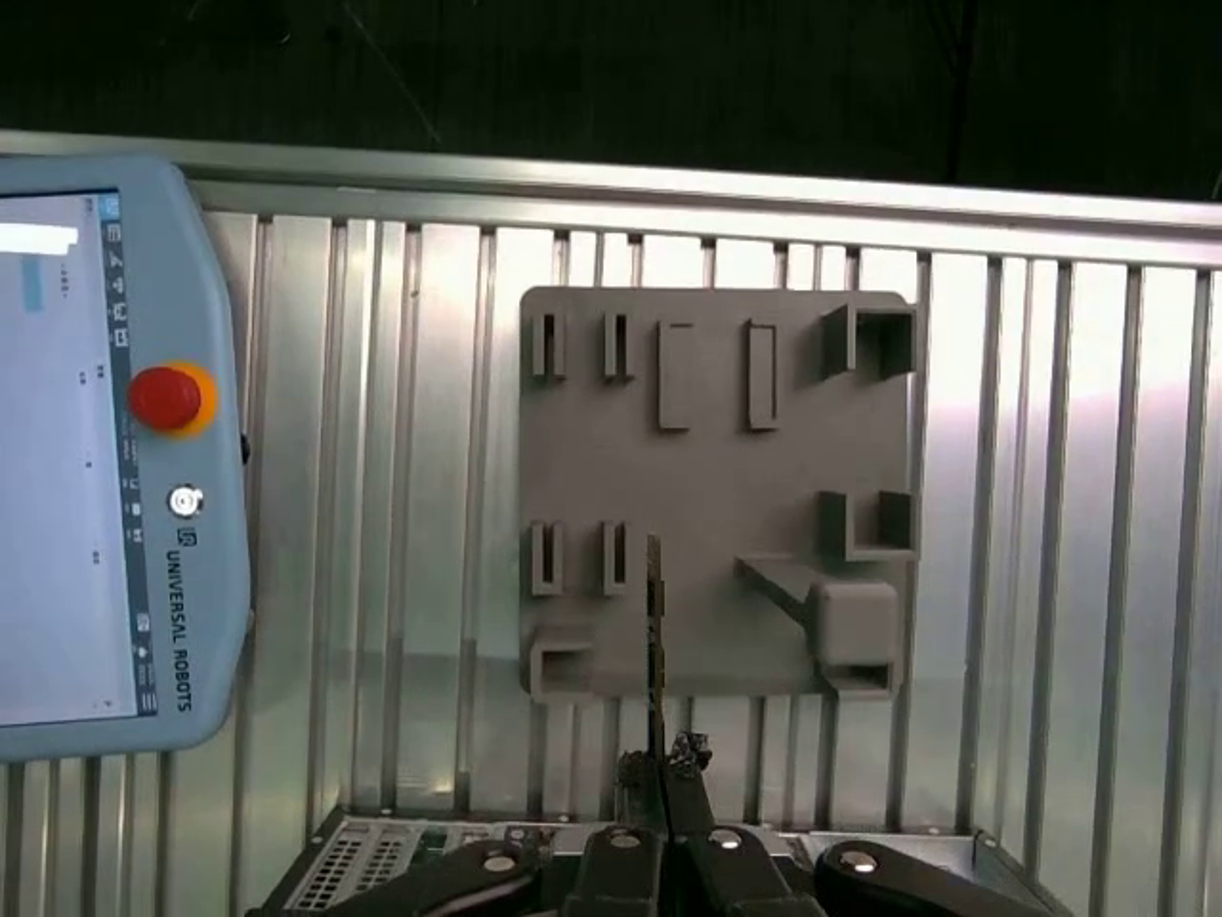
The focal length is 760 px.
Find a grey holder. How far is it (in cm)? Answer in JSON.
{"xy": [722, 421], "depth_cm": 40.2}
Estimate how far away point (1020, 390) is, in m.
0.412
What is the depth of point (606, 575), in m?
0.377
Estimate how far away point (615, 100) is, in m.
1.199
